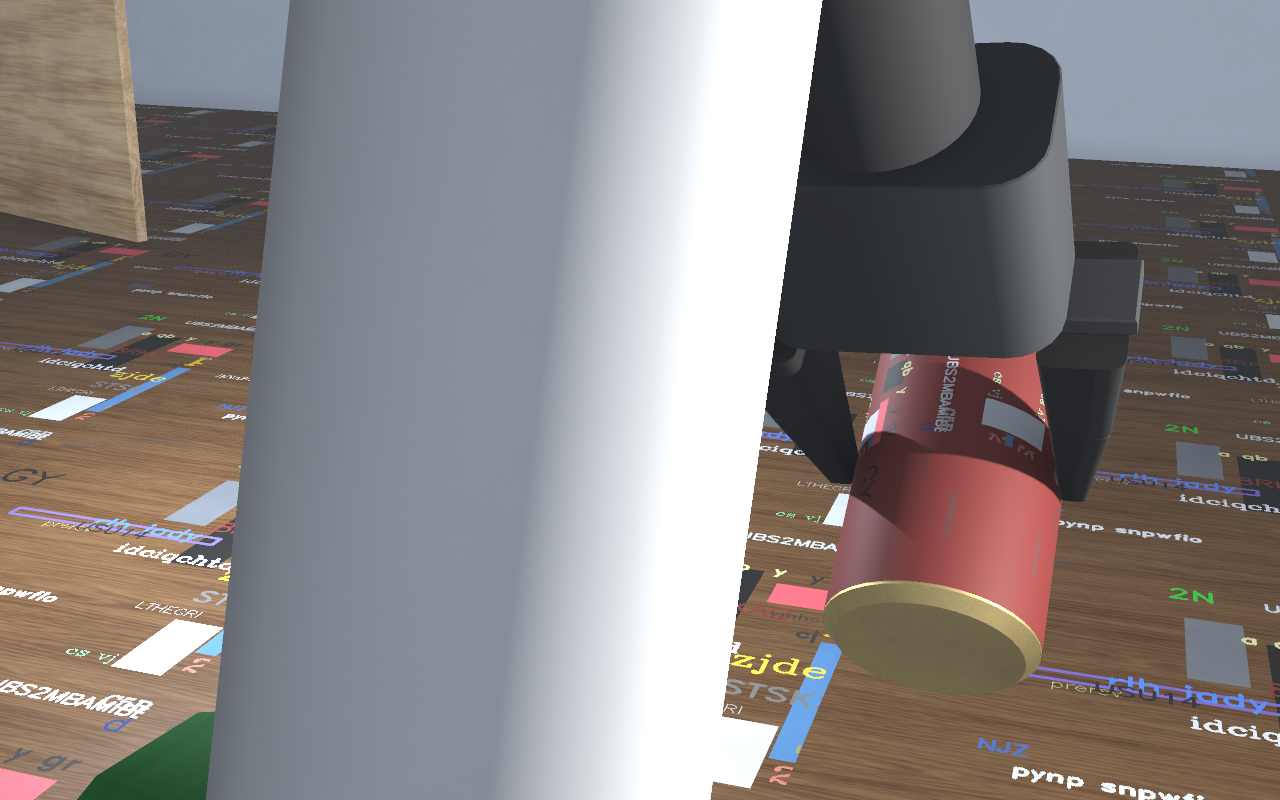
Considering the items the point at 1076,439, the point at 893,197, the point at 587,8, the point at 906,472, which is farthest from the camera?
the point at 906,472

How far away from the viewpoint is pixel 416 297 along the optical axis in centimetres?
19.2

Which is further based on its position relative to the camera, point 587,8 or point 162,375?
point 162,375

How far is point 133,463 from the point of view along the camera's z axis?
105.7 centimetres

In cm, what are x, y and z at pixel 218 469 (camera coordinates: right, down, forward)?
(-30.0, 4.9, 104.8)

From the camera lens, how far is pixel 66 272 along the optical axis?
1.606 m

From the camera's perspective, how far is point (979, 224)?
0.343m

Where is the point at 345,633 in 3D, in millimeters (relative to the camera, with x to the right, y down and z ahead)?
(-40, 31, 198)

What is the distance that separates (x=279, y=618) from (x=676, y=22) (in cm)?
9.7

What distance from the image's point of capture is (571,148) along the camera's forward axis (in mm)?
189

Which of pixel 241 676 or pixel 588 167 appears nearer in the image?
pixel 588 167

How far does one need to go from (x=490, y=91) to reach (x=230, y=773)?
106 millimetres

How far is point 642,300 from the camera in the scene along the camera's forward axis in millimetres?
195

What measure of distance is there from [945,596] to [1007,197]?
0.437 feet

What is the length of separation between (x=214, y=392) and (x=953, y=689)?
2.891 ft

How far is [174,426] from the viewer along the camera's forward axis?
3.719 ft

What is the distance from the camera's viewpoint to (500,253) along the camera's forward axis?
0.190 metres
